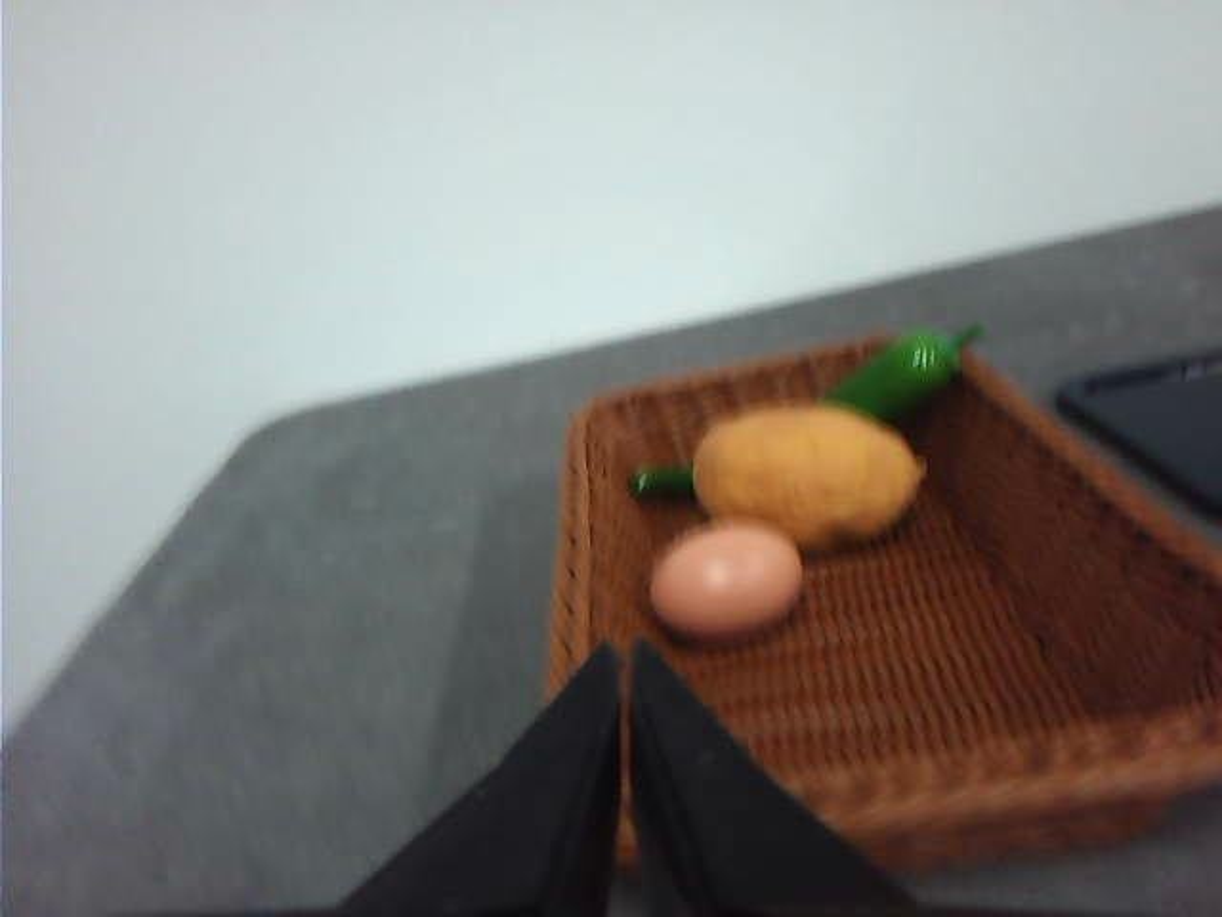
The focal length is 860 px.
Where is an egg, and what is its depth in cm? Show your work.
Pixel: (726, 577)
Endpoints: (650, 582), (802, 582)
Span in pixels = 802 - 650 = 152 px
Real span ≈ 5.8 cm
Distance from the camera = focal length * real span / span in pixels = 860 * 5.8 / 152 = 32.8 cm
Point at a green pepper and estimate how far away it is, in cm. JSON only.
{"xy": [909, 371], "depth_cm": 39.6}
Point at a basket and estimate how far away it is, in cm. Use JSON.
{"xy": [993, 574], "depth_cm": 34.1}
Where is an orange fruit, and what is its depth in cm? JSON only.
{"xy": [806, 470], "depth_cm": 34.8}
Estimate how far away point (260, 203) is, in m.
0.66
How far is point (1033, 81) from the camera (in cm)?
67.8
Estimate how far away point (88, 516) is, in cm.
73.1
